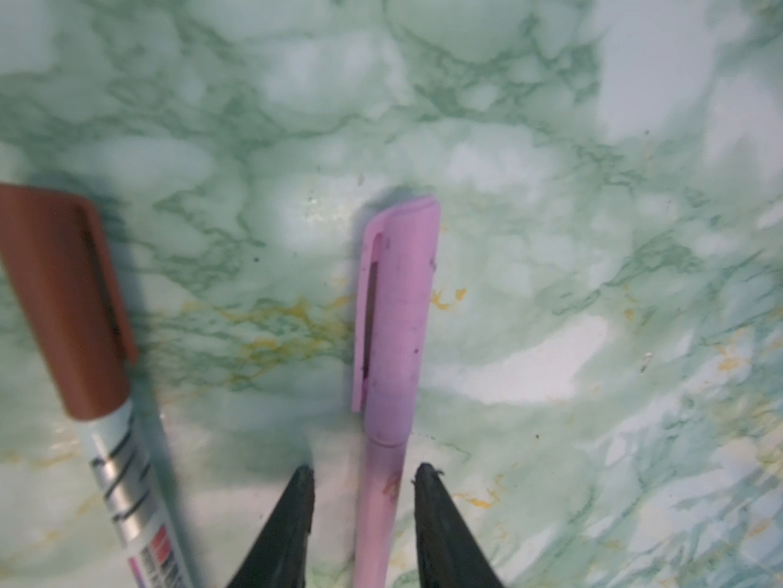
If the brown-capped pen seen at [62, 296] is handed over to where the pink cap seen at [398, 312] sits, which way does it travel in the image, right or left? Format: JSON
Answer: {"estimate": "right"}
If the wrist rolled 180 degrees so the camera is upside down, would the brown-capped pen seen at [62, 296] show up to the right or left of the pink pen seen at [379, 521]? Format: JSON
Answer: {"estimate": "right"}
